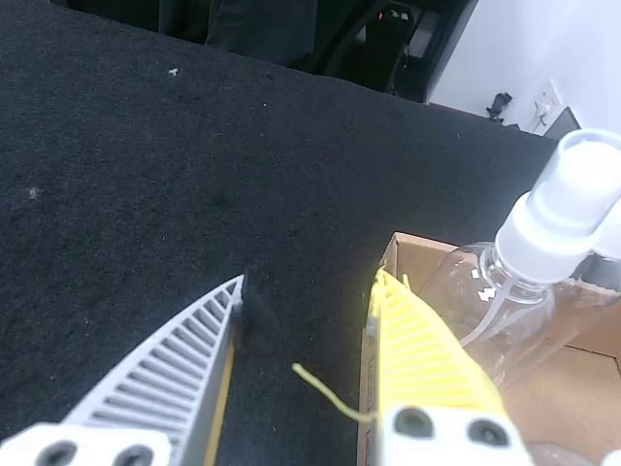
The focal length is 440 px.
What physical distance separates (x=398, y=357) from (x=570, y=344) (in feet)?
0.681

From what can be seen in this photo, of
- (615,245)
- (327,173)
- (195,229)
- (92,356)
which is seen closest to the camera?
(615,245)

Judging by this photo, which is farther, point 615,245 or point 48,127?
point 48,127

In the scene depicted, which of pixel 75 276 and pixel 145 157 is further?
pixel 145 157

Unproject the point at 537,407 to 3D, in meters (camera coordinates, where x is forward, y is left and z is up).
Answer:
(0.225, -0.121, -0.092)

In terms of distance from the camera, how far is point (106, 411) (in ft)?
0.259

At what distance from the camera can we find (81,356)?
0.646 feet

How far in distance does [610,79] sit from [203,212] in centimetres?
122.1

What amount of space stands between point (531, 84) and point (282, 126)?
133.7 cm

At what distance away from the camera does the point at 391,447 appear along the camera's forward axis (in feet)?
0.238

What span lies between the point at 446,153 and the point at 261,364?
0.787 feet

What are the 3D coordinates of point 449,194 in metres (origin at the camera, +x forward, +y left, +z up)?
(0.329, -0.112, 0.023)

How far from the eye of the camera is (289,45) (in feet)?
1.845

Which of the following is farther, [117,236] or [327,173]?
[327,173]

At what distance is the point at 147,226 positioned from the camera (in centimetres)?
25.0

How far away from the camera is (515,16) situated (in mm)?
1396

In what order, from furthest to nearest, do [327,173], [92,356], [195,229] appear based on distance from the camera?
[327,173]
[195,229]
[92,356]

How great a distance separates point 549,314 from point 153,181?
221 mm

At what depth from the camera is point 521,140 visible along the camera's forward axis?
1.315ft

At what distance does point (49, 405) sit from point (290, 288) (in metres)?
0.123

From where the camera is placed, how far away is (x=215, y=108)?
1.101 ft

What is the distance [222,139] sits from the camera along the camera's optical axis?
0.313 meters

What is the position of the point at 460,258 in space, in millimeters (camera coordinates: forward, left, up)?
(168, -61, -13)
